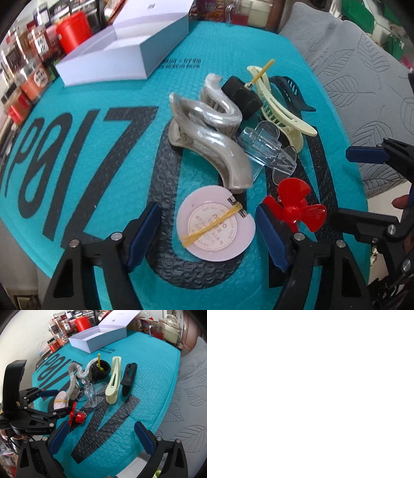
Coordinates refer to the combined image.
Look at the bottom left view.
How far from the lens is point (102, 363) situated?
176mm

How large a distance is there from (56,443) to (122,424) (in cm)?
10.8

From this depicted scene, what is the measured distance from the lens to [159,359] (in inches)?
7.14

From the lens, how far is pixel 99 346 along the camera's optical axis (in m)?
0.266

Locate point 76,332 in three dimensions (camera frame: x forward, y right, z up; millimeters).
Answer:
(423, -191, 495)

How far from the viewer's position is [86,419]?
0.152m

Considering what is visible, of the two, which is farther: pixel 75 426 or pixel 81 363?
pixel 81 363

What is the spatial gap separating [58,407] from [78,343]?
0.283 m

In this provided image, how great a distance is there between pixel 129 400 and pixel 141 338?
33.1 cm

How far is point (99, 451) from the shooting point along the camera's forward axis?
0.374 ft

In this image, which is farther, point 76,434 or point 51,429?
point 76,434

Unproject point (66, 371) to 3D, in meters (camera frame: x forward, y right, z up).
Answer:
(0.246, -0.121, 0.093)

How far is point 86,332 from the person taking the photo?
1.166 ft

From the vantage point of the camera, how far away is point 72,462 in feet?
0.350

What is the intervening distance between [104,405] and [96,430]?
52 mm

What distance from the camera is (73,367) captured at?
179mm

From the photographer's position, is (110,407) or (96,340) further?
(96,340)
